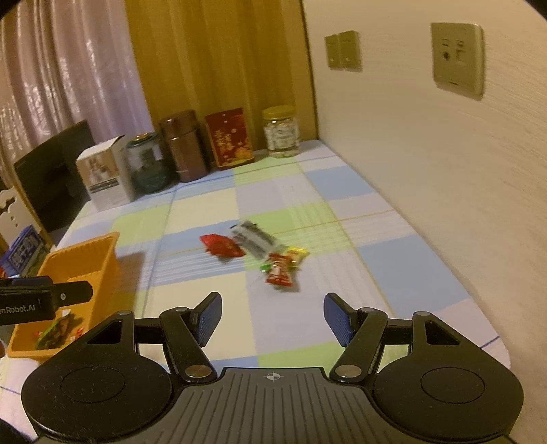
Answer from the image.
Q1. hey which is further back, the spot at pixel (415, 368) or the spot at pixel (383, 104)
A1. spot at pixel (383, 104)

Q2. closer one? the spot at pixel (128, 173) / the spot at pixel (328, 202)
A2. spot at pixel (328, 202)

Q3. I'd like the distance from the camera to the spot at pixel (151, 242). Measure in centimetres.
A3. 49.6

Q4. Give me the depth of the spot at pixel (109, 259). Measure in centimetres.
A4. 37.8

